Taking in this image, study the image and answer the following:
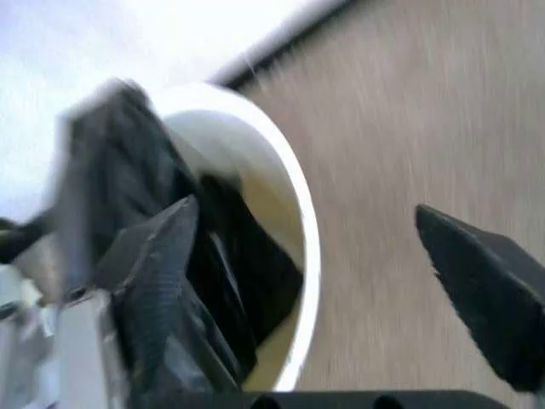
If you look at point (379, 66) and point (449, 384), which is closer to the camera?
point (449, 384)

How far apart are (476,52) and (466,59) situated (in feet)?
0.061

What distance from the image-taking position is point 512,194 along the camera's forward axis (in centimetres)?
42.6

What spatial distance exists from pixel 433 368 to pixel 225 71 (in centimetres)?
52.1

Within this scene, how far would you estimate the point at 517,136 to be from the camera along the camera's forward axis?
1.451 feet

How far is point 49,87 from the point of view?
1.418 feet

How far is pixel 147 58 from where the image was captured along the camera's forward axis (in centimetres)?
46.2

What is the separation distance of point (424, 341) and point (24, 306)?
757 mm

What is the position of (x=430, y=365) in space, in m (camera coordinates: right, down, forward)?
(0.239, 0.176, 0.405)

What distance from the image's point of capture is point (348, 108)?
531mm

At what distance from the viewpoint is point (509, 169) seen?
1.426 ft

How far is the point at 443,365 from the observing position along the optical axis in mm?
401

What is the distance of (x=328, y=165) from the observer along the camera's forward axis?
1.702ft

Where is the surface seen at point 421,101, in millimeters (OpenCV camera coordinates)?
(277, -143, 497)

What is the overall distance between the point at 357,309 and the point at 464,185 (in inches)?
9.17

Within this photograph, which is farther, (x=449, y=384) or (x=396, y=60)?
(x=396, y=60)
